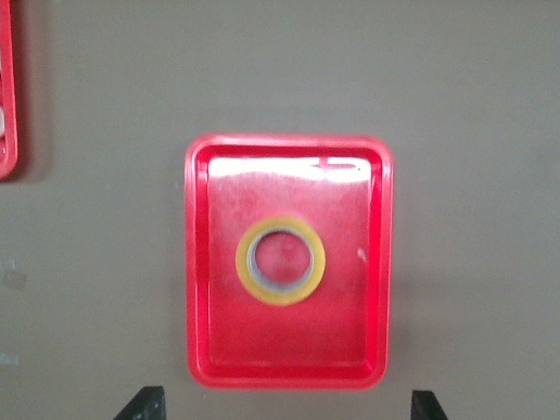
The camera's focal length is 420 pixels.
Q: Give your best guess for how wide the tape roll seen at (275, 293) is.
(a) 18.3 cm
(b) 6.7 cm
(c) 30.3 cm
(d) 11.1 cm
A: d
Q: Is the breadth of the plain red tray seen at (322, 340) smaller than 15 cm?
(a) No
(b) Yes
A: a
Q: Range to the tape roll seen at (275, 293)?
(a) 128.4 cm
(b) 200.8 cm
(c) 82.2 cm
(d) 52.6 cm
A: d
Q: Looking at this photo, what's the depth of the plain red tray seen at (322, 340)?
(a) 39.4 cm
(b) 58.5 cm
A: b
